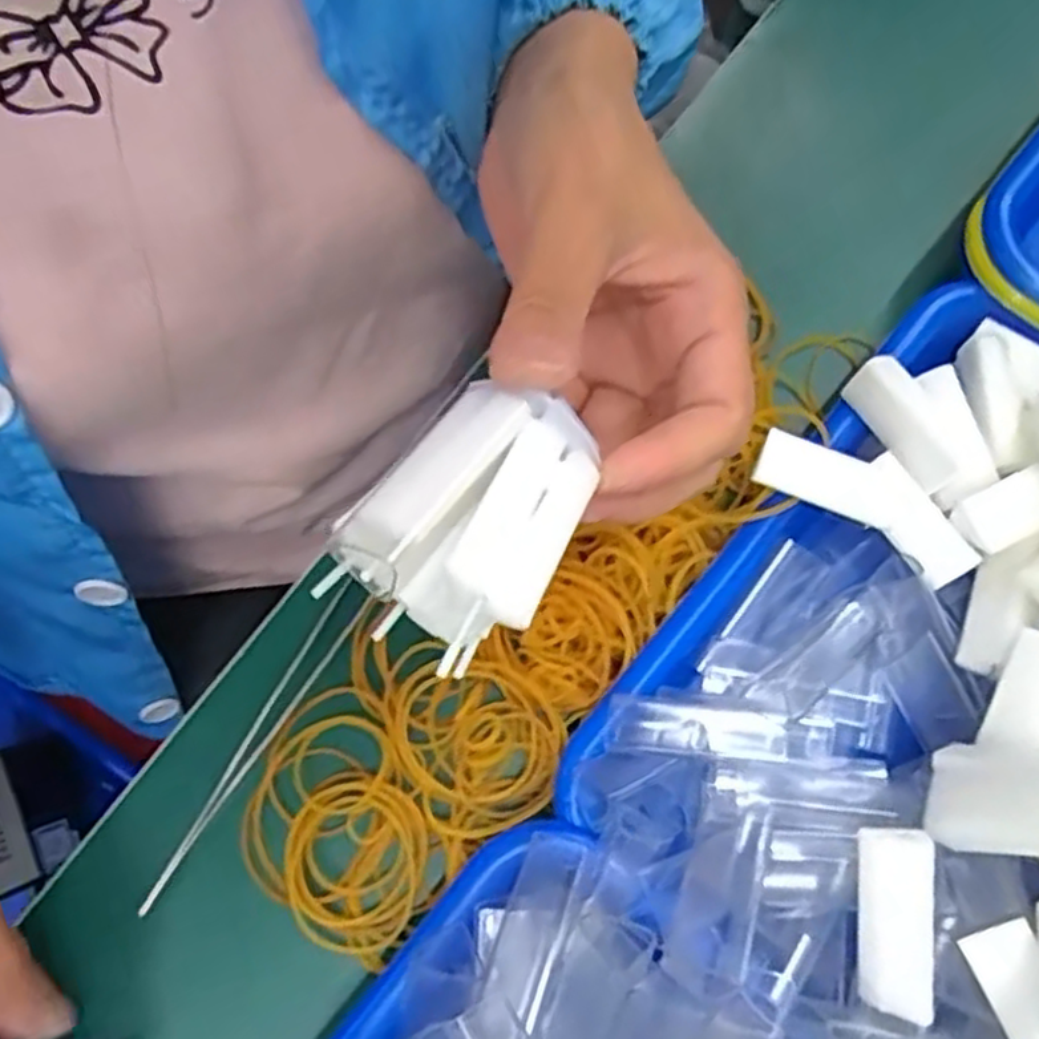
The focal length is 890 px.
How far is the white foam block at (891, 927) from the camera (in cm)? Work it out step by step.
Endpoints: (897, 828), (897, 1018)
True size ≈ 5.0 cm
Size in the image = 1018 - 828 = 190 px
Distance = focal length * true size / size in the image = 890 * 5.0 / 190 = 23.4 cm
